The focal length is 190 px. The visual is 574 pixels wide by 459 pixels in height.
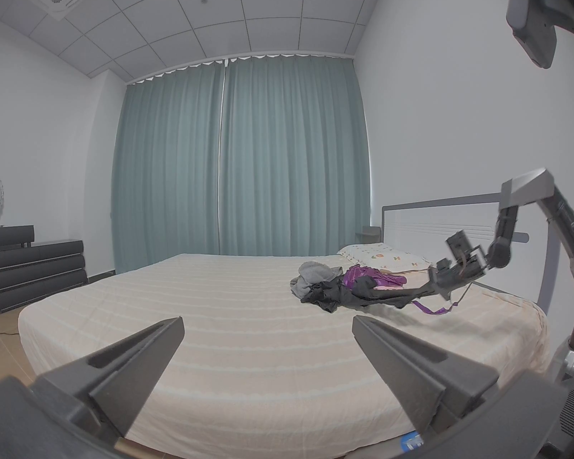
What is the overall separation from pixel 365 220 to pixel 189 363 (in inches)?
82.72

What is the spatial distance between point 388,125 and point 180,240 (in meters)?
2.520

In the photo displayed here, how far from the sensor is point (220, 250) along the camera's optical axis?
197.8cm

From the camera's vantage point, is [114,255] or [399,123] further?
[114,255]

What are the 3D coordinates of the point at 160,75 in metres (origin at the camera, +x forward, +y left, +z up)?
(1.817, 1.775, 2.263)

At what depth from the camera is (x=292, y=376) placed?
1.098 feet

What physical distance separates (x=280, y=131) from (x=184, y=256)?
1656mm

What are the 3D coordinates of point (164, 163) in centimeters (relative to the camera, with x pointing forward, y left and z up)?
(189.8, 148.3, 81.5)

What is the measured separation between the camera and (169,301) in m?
0.638

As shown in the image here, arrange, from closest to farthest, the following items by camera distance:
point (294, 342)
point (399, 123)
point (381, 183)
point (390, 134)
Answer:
point (294, 342), point (399, 123), point (390, 134), point (381, 183)

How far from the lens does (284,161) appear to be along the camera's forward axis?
1.958m

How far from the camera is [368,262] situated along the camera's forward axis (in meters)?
1.135

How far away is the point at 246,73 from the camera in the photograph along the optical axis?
1874mm

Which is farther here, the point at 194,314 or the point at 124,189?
the point at 124,189

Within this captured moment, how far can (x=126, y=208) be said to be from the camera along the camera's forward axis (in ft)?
6.274

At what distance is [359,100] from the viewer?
76.83 inches

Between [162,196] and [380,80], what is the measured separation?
2.733 m

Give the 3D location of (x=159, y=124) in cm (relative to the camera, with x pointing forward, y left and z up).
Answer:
(186.4, 161.1, 137.4)

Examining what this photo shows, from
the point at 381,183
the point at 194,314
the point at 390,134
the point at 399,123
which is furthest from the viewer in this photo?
the point at 381,183

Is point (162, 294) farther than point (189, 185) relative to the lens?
No

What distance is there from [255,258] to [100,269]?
2.187m

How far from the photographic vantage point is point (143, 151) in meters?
1.875

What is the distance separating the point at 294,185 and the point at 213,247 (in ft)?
3.729
